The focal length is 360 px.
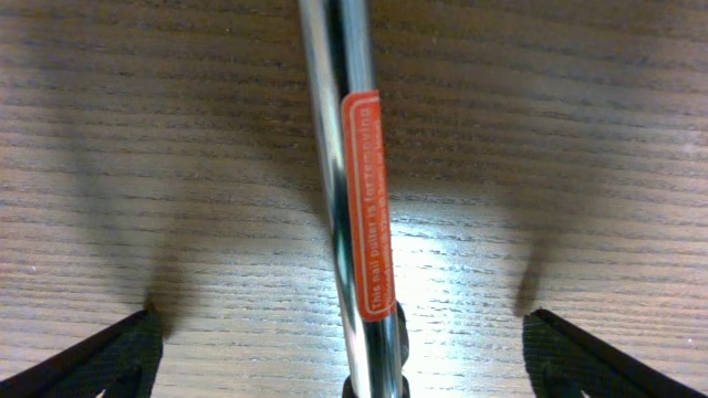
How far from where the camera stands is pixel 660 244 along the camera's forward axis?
91 millimetres

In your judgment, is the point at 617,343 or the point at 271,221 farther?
the point at 617,343

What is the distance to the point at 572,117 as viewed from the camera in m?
0.075

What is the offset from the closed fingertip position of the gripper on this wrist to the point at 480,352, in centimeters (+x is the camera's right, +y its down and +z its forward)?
(3.8, 1.2, 1.3)

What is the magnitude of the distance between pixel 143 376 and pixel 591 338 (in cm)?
10.2

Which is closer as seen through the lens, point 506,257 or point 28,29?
point 28,29

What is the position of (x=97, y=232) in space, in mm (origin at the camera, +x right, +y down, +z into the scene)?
(-62, 8, 86)

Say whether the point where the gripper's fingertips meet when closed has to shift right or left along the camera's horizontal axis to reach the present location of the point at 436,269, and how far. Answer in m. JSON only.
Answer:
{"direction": "right", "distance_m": 0.021}

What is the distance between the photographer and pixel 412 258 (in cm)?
9.1

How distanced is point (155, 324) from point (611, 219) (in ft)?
0.382

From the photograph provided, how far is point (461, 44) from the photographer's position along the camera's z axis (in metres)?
0.068

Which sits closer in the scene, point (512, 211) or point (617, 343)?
point (512, 211)

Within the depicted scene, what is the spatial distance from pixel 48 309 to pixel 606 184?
14.6cm

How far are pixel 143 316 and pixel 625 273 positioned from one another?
4.87 inches

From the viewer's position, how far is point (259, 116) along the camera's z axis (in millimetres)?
74

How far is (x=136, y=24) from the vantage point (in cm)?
6.5

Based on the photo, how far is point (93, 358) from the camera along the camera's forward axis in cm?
6.8

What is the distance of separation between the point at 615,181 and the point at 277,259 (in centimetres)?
8.3

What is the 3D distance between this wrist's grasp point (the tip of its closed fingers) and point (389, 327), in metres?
0.040

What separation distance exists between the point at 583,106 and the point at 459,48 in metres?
0.030

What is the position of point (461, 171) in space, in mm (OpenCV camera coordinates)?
(23, -6, 80)

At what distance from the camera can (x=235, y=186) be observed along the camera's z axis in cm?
8.1

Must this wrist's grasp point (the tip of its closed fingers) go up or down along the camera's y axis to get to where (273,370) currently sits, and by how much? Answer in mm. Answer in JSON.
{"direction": "down", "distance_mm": 19}

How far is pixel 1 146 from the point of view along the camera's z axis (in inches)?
2.95

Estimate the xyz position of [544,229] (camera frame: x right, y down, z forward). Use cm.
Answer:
(4.6, 0.7, 8.8)
